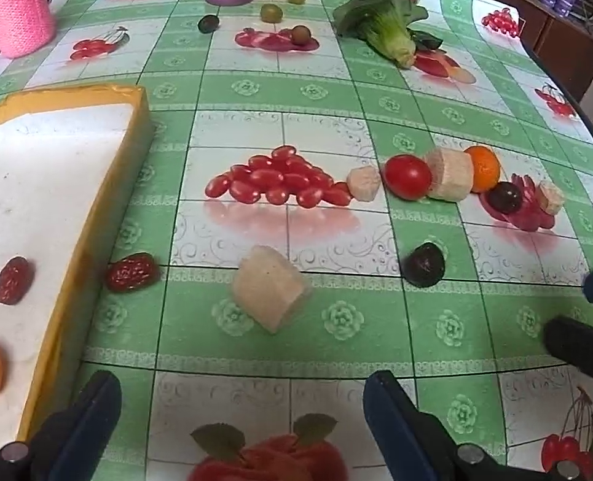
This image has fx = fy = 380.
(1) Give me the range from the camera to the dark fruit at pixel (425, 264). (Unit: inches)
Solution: 8.1 inches
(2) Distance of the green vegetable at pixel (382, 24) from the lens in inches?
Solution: 13.6 inches
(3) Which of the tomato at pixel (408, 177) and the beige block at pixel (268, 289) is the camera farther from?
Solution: The tomato
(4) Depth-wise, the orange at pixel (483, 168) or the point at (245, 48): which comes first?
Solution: The orange at pixel (483, 168)
